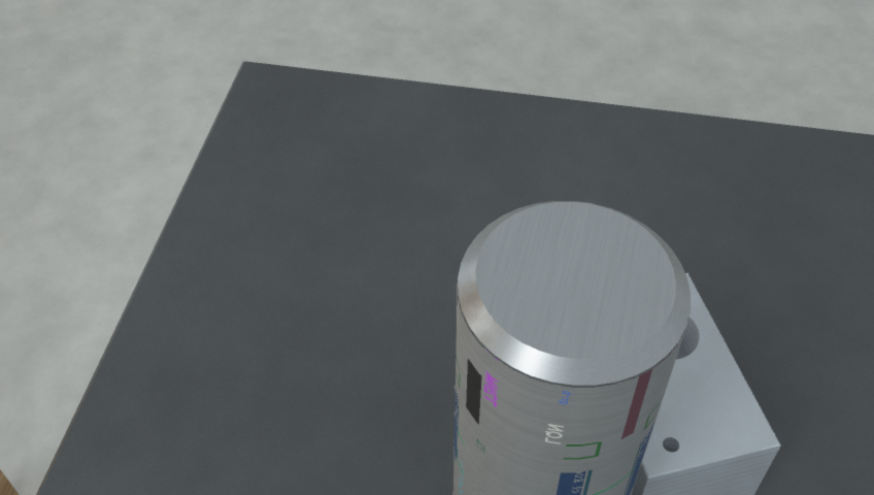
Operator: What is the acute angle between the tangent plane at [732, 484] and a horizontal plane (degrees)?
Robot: 90
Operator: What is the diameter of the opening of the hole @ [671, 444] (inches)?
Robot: 0.2
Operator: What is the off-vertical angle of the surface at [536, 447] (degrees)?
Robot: 0
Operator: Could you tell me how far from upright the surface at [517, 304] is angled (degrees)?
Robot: 90
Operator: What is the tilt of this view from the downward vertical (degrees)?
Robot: 40
